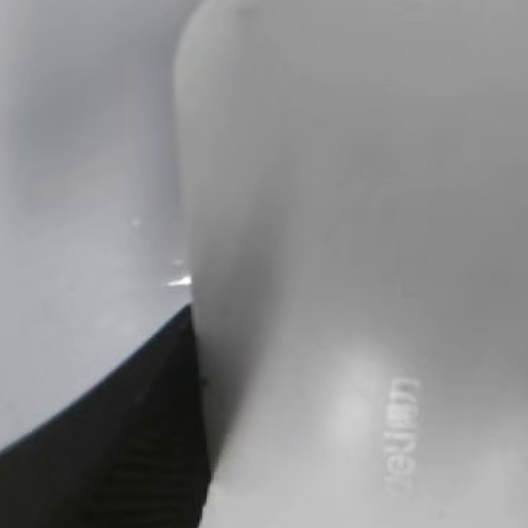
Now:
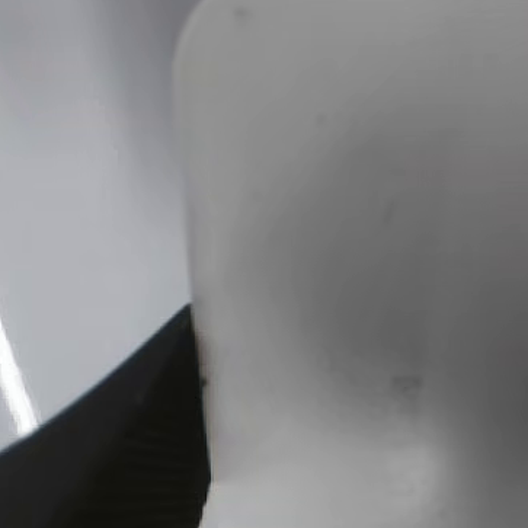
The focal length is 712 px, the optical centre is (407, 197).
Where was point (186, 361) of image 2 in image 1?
on the gripper
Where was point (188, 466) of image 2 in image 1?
on the gripper
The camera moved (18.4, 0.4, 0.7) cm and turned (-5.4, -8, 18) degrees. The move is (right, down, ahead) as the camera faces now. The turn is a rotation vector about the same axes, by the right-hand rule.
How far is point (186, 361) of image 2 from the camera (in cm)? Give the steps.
In image 1: it moves with the camera, so can't triangulate
Estimated depth ≈ 9.8 cm
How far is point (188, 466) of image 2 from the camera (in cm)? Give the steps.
In image 1: it moves with the camera, so can't triangulate
Estimated depth ≈ 9.8 cm
